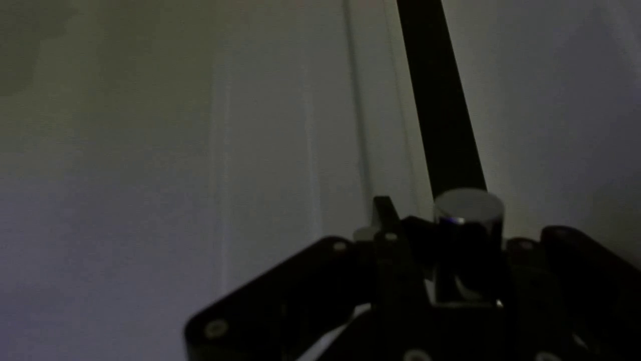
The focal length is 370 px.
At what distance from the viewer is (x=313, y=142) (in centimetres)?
24.5

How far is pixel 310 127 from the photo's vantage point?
249 mm

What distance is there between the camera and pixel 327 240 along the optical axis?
0.12 metres

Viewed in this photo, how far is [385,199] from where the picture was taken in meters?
0.16

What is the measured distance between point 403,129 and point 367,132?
0.076ft

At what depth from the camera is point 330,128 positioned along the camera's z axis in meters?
0.25

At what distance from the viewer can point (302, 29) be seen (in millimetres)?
274

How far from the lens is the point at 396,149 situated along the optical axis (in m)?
0.24

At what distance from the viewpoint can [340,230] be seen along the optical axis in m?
0.22

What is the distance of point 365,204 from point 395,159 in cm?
3.6

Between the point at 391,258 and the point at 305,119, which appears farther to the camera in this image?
the point at 305,119

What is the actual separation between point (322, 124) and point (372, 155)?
1.59 inches

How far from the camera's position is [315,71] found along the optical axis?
262 millimetres

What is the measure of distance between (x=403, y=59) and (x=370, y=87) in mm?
33

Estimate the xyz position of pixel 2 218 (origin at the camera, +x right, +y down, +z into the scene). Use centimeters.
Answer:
(-27.8, 3.1, 31.9)

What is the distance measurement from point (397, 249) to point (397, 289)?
2.5 cm

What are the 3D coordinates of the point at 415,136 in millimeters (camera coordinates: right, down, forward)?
(60, -30, 239)

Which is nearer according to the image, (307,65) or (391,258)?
(391,258)

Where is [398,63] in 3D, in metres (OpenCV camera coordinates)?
(0.053, -0.084, 0.259)

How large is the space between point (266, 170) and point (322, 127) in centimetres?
4.8

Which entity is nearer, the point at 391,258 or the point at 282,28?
the point at 391,258
